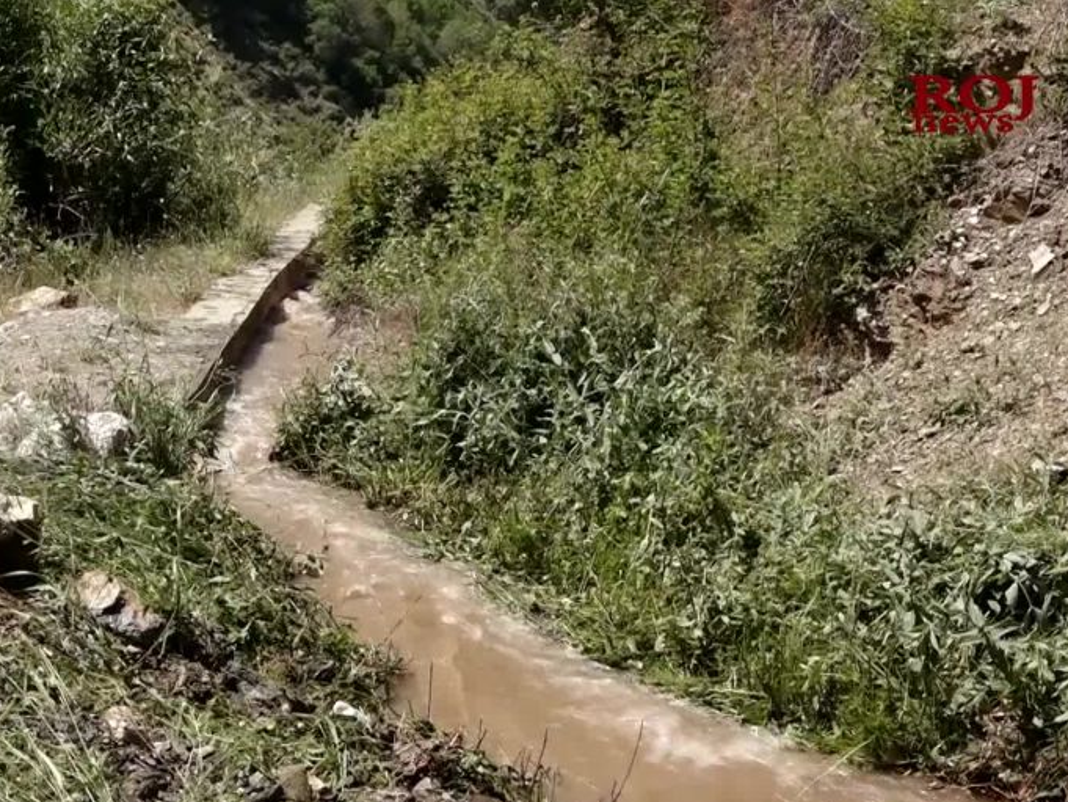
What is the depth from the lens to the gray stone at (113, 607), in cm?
464.8
